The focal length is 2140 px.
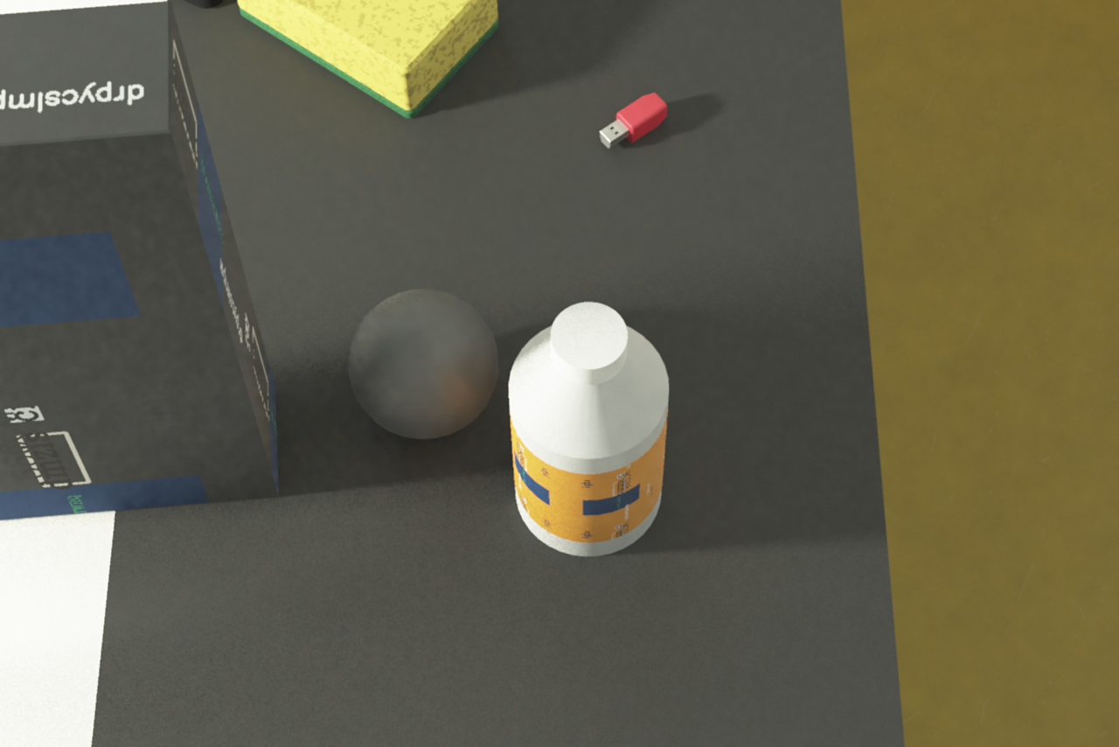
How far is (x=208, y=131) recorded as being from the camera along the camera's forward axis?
3.456ft

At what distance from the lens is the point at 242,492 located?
3.119 ft

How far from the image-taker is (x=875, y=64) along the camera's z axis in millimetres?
2042

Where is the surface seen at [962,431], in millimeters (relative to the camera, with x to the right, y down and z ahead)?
(349, 50, 1855)

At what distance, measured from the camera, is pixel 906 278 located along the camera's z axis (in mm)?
1928

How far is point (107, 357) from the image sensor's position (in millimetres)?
835

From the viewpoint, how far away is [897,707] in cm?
90.9

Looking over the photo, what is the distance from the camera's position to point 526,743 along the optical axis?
0.903m

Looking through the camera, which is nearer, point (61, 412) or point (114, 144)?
point (114, 144)

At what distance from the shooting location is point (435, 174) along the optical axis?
1.040 metres

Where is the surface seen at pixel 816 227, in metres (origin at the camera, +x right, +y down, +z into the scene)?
(0.123, -0.069, 1.023)

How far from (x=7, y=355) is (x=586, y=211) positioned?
0.311 metres

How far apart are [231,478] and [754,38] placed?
13.83 inches

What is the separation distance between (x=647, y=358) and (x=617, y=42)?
0.867 feet

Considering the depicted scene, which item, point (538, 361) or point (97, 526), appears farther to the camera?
point (97, 526)

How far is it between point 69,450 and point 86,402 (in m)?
0.044

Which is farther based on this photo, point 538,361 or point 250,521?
point 250,521

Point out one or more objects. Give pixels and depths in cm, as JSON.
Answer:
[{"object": "plug", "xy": [635, 120], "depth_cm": 103.8}]
